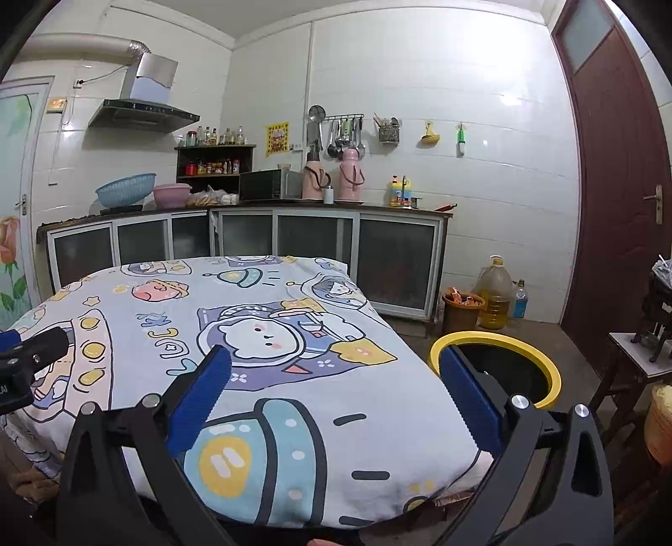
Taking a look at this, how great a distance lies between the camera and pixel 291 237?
1673 millimetres

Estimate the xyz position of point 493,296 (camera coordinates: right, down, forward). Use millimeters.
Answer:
(1091, 163, 1545)

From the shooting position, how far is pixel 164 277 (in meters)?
0.61

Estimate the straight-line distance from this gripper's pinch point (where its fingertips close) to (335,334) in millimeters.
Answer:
281

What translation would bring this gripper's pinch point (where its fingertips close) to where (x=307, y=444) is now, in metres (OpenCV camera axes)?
(-0.026, 0.110, 0.054)

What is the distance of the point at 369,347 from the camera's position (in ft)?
1.19

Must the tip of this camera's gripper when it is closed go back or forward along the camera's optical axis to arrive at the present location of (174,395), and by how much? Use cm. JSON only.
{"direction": "back", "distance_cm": 6.3}

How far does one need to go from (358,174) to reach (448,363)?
185.2cm

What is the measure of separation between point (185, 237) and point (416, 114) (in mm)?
2066

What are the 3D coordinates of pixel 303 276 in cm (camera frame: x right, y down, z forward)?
(-8.9, 0.9, 70.1)

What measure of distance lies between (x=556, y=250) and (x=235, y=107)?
3371 mm

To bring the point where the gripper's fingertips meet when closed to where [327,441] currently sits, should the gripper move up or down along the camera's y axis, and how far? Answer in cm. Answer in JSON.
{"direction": "down", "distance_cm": 10.9}

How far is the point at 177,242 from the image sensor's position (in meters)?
1.72

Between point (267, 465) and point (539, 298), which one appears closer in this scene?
point (267, 465)

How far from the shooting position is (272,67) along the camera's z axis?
2008 millimetres

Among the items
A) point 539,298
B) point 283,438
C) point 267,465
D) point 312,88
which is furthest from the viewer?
point 312,88

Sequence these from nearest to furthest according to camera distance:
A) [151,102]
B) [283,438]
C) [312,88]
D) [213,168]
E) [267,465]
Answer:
[267,465], [283,438], [151,102], [312,88], [213,168]

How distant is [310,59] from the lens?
185.0 centimetres

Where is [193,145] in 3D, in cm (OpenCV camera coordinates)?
(-142.2, -127.3, 207.1)

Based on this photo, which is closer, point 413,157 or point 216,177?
point 413,157

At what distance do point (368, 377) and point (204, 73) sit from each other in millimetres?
3216

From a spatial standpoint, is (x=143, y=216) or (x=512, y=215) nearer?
(x=143, y=216)

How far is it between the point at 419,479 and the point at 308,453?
96mm

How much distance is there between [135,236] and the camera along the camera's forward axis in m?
1.34

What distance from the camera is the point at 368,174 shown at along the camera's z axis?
1.93m

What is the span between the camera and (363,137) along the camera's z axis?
187.7 centimetres

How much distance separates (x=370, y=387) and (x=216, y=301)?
372mm
